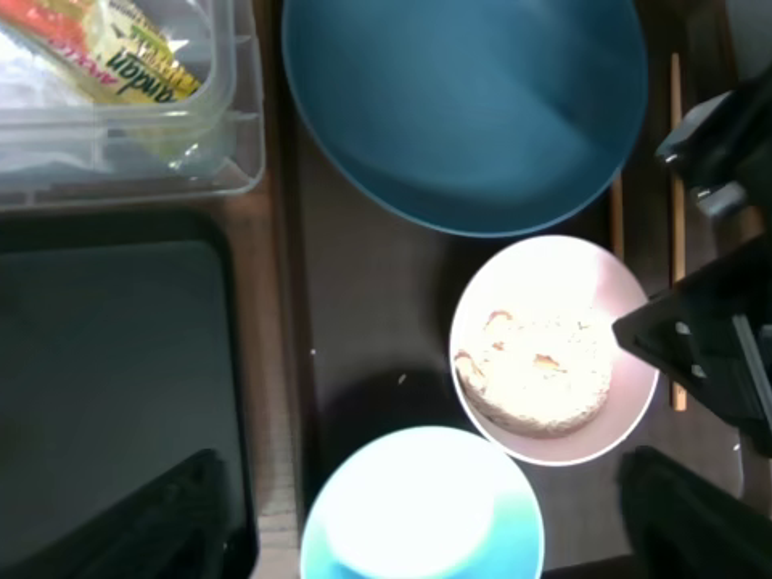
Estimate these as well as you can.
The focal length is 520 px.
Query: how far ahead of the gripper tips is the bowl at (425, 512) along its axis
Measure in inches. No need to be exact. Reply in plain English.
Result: Measured along the approach axis, the fingertips are short of the bowl at (425, 512) by 5 inches.
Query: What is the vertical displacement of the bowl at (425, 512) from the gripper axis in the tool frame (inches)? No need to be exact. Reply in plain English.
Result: The up/down move of the end effector in its own frame that lines it up with the bowl at (425, 512) is 7 inches down.
